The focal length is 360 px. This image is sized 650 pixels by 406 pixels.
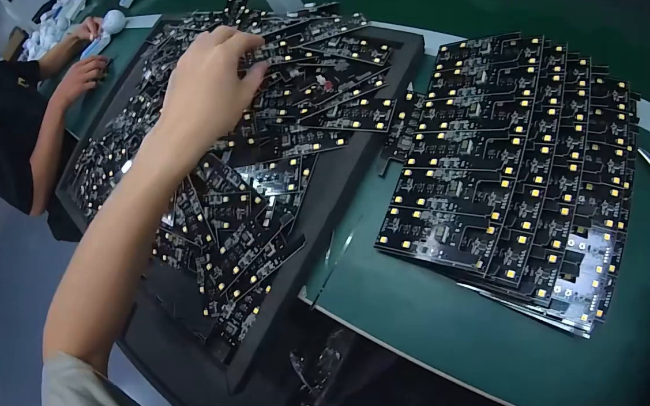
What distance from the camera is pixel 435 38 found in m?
0.367

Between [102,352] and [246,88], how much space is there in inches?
10.35

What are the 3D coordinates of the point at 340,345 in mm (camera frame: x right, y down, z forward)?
(26, 226, 532)

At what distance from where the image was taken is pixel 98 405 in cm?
18.3

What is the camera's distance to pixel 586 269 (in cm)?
21.9

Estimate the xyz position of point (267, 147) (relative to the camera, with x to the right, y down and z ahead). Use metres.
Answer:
(-0.061, -0.060, 0.375)

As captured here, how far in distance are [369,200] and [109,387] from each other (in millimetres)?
281

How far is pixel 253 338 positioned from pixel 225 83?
9.03 inches

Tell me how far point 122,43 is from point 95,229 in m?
0.698

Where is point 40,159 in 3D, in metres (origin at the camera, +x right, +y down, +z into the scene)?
(-0.628, -0.093, 0.599)

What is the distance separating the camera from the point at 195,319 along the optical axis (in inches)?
13.97

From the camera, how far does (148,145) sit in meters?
0.263

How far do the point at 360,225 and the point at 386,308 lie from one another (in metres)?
0.082

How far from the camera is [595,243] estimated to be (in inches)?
8.75

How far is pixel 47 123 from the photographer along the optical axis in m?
0.609

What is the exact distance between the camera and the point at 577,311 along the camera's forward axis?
212 millimetres

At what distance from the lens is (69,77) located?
61.6cm
